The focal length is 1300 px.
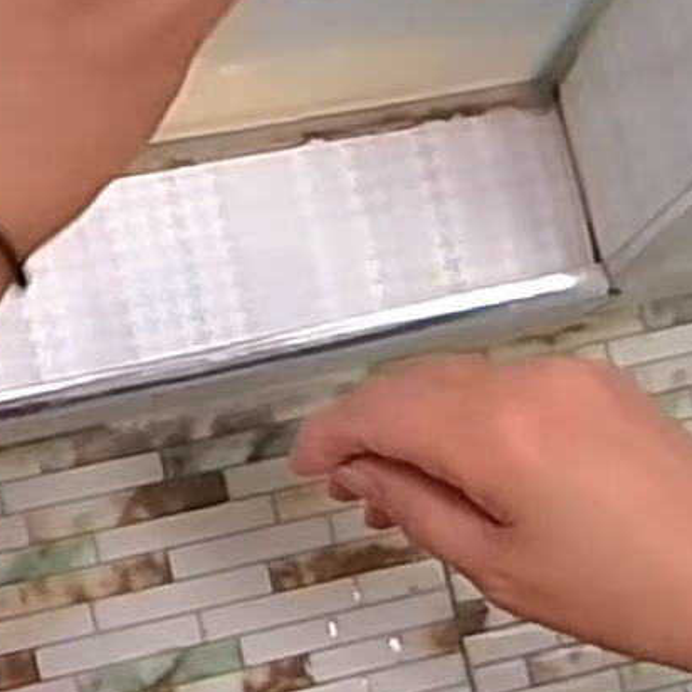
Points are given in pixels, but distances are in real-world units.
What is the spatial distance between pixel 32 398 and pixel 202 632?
14.4cm

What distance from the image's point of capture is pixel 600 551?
1.000ft

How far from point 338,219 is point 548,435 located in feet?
0.926

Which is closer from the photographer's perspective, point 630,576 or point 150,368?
point 630,576

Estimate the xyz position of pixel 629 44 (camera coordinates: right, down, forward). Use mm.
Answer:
(104, -110, 487)

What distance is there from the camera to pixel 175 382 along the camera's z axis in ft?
1.841

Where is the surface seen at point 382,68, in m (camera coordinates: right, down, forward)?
(0.016, -0.118, 0.576)

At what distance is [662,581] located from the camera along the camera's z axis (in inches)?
11.94

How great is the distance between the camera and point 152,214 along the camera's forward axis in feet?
1.855

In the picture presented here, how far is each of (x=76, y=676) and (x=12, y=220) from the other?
32.6 centimetres

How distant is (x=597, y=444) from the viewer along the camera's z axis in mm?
307

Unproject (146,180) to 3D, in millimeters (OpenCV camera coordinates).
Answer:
(-84, -69, 568)

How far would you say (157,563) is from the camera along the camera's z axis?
0.620 metres

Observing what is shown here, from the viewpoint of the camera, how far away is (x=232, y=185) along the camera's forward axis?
22.51 inches

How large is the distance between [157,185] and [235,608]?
0.201 meters

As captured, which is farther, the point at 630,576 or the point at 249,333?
the point at 249,333

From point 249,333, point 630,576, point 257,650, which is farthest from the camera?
point 257,650

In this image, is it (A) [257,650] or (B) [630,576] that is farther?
(A) [257,650]

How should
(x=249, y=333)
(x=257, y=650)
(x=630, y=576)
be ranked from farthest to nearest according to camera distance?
(x=257, y=650), (x=249, y=333), (x=630, y=576)

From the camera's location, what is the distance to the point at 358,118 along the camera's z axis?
58.1cm

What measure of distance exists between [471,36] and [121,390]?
0.700 feet

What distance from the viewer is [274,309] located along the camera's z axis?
22.07 inches

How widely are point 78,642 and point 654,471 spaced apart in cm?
37.8
